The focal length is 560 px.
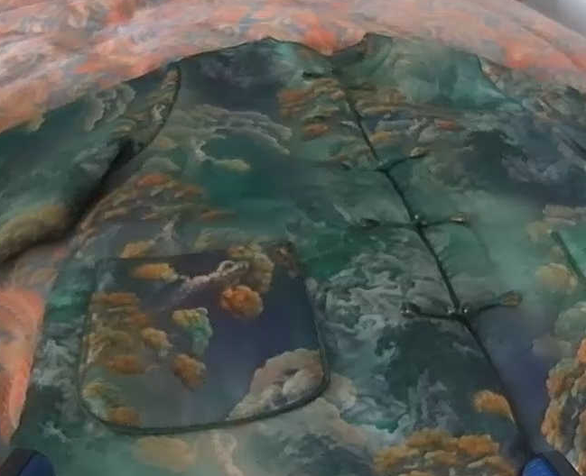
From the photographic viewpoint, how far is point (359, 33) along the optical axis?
768 mm

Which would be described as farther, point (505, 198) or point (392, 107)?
point (392, 107)

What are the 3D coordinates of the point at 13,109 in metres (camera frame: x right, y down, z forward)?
(-0.331, -0.162, 0.596)

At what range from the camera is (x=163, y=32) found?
2.566 feet

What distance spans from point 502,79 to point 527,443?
1.715 ft

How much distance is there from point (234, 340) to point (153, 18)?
0.742m

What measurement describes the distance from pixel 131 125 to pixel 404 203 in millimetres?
276

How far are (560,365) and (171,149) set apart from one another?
14.95 inches

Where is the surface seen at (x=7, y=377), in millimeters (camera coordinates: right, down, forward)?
(-188, 88, 323)

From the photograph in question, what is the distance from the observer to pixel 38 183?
48.1 centimetres

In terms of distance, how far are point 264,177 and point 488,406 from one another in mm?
275

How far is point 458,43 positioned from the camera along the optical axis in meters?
0.795

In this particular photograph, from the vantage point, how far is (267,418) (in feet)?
0.903

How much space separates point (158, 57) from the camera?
70.3 cm

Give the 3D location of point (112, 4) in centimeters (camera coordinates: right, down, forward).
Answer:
(-33.9, -45.4, 95.9)

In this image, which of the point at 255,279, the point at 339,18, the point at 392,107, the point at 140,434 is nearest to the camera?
the point at 140,434

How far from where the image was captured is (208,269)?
0.369 metres

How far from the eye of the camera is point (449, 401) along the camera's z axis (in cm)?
28.3

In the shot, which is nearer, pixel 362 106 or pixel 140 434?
pixel 140 434

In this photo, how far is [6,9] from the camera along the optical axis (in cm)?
101.9

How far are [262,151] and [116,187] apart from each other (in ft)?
0.450

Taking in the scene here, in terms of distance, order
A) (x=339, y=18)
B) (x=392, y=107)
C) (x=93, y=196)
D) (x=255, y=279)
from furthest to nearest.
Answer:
(x=339, y=18) > (x=392, y=107) > (x=93, y=196) > (x=255, y=279)
